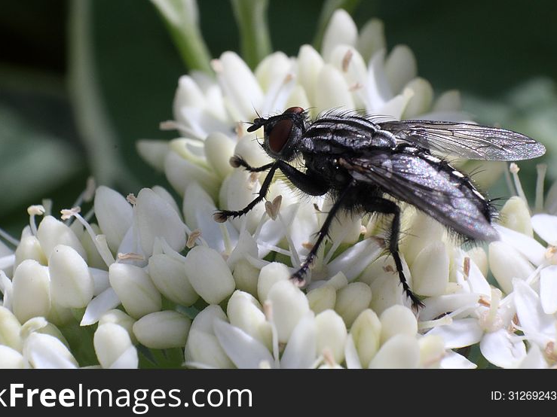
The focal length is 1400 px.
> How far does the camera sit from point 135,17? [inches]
3.1 inches
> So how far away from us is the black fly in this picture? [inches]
2.2 inches
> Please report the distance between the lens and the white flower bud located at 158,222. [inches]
2.3 inches
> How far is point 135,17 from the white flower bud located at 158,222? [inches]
0.9 inches
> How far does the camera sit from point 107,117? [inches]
3.0 inches
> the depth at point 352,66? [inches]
2.5 inches
